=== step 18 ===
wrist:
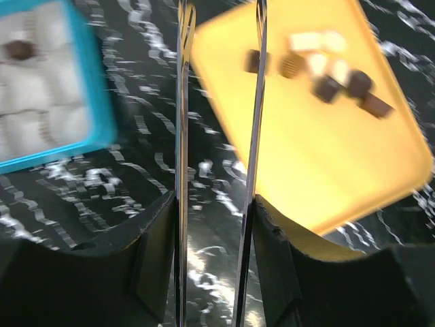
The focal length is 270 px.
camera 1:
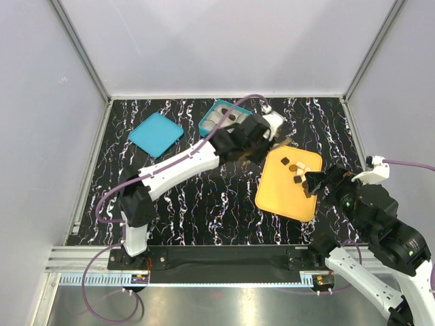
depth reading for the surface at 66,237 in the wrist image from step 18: 358 millimetres
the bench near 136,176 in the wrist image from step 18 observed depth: 356 millimetres
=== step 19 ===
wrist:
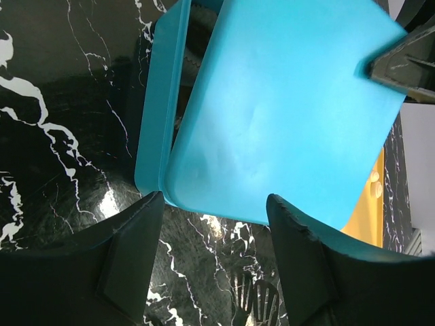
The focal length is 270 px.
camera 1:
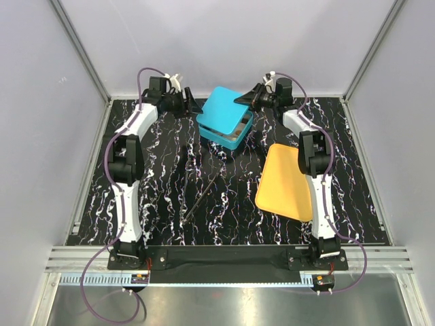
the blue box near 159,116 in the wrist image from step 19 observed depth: 212 millimetres
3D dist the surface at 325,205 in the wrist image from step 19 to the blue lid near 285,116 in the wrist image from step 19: 92 millimetres
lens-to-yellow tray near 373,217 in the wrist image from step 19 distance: 563 millimetres
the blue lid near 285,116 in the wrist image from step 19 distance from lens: 187 millimetres
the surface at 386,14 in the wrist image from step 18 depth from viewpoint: 345 millimetres
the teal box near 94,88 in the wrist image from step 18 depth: 324 millimetres
